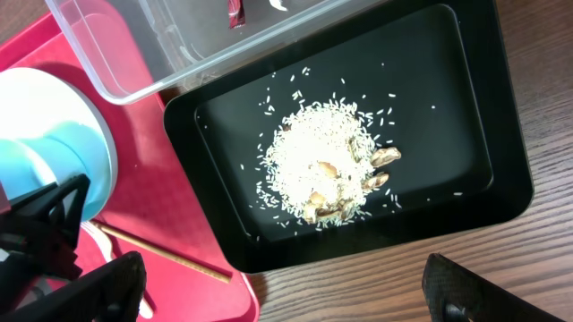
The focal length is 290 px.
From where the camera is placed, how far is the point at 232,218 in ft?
1.022

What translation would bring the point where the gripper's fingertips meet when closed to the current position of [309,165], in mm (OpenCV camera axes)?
(25, -30, 184)

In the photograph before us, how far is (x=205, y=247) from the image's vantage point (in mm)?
342

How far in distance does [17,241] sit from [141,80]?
16.5 cm

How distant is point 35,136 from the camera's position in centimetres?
33.2

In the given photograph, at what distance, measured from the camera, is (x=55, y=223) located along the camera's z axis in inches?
10.50

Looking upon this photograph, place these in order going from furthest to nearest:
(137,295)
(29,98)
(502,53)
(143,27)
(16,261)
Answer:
(29,98)
(143,27)
(16,261)
(502,53)
(137,295)

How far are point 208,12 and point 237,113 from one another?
9.4 cm

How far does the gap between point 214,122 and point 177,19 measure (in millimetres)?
100

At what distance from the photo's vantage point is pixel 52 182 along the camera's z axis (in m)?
0.288

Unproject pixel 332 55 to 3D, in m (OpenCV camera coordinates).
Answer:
(0.043, -0.090, 0.252)

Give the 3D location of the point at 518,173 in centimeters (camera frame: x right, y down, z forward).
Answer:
(18.0, 1.1, 22.0)

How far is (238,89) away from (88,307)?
23.2cm

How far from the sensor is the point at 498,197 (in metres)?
0.242

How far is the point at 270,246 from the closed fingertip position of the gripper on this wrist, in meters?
0.228

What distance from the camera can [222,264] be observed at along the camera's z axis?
1.131 ft

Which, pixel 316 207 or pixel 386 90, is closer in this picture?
pixel 386 90

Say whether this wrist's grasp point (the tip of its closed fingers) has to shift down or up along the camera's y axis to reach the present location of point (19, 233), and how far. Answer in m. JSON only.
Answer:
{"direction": "down", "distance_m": 0.026}

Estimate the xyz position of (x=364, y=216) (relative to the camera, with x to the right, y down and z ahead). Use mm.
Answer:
(80, 55, 287)

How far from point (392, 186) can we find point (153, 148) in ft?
0.819

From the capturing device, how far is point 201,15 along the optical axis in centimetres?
26.4

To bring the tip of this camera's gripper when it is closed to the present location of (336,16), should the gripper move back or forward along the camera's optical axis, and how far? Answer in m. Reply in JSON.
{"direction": "forward", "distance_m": 0.120}

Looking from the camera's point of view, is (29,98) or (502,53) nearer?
(502,53)

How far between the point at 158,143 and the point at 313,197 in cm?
17.4

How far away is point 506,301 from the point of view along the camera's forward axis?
2.47 inches

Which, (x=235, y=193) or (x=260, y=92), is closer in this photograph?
(x=260, y=92)

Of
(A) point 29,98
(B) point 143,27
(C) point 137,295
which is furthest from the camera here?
(A) point 29,98
